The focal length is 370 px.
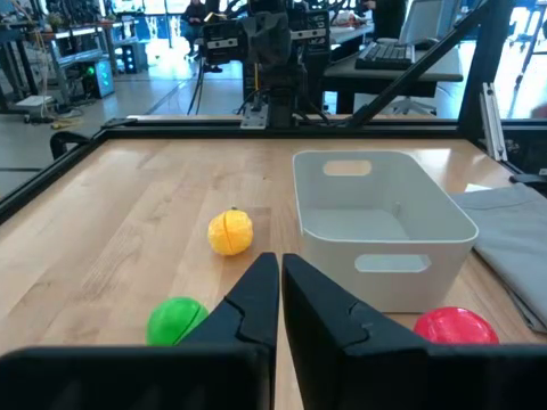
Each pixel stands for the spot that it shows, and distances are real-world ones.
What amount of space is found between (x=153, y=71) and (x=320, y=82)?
4804 mm

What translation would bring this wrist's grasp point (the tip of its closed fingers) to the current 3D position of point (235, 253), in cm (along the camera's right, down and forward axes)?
(-4.3, 3.1, 27.8)

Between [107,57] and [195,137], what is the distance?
4.469 metres

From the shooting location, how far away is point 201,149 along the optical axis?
0.689m

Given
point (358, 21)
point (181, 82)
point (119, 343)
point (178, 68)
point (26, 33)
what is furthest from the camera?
point (178, 68)

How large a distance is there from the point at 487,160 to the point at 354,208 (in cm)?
31.7

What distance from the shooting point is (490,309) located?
0.332 meters

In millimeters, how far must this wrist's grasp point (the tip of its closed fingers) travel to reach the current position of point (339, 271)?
202

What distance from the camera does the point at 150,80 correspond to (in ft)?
16.903

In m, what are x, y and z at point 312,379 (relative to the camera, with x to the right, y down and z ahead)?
(0.008, 0.036, 0.076)

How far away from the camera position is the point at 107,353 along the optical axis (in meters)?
0.034

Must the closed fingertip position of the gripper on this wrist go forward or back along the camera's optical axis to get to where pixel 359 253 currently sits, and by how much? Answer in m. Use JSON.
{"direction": "forward", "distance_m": 0.180}

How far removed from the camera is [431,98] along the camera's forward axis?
3.440ft

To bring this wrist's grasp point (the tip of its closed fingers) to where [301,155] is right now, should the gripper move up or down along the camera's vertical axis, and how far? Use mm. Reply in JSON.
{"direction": "up", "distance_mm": 80}

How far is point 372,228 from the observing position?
44.6 cm

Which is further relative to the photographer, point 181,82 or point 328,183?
point 181,82

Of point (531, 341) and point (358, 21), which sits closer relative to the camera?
point (531, 341)

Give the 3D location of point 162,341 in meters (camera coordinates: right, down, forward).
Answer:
(-0.080, 0.098, 0.258)

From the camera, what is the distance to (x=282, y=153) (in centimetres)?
67.1

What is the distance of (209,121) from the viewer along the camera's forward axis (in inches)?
31.18

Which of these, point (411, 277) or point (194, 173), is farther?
point (194, 173)

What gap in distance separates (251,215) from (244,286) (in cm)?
39.5

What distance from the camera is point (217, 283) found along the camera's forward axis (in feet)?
1.181

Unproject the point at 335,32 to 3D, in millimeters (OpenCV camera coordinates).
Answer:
(193, -542, 1174)

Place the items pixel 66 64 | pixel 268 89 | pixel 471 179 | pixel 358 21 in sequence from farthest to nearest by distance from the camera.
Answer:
1. pixel 66 64
2. pixel 358 21
3. pixel 268 89
4. pixel 471 179

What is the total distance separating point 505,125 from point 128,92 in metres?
4.788

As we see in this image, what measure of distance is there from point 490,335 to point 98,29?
5.007 meters
